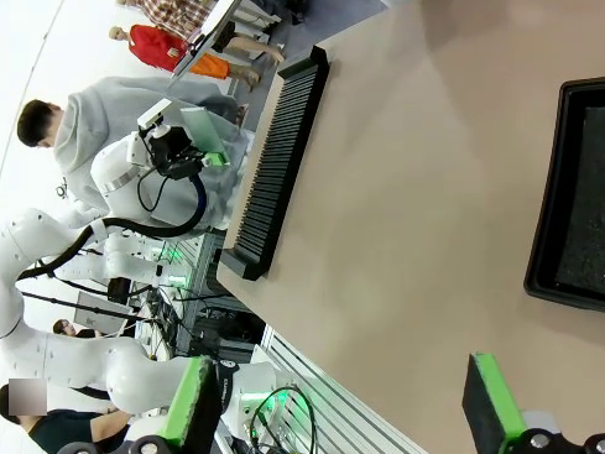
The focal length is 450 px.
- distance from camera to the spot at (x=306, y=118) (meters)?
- 0.853 meters
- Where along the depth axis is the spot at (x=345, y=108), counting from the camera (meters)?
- 0.751 meters
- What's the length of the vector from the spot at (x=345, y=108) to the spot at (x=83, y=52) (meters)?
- 4.519 meters
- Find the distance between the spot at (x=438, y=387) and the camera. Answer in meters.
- 0.410 meters
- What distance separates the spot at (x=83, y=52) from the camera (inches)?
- 163.8 inches
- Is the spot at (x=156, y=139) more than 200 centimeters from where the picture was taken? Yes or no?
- no
